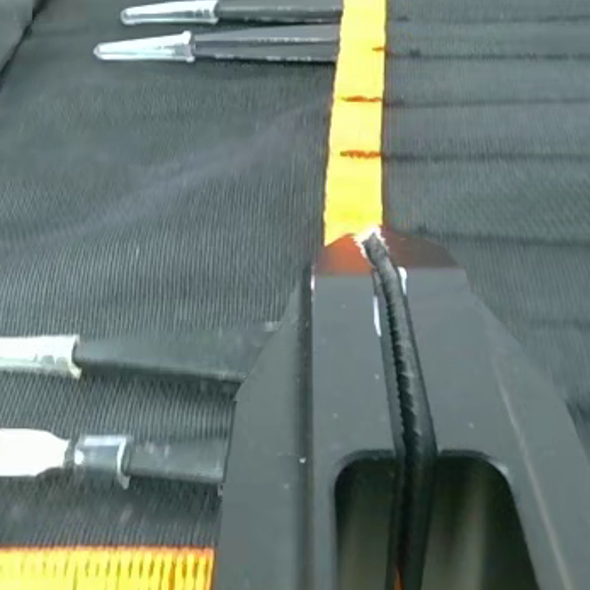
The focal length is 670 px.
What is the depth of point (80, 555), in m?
0.087
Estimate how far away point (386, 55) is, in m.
0.143
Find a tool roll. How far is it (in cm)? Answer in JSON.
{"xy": [152, 194], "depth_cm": 12.7}
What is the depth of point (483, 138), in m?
0.124
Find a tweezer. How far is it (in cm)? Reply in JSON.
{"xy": [298, 41], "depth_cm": 15.0}
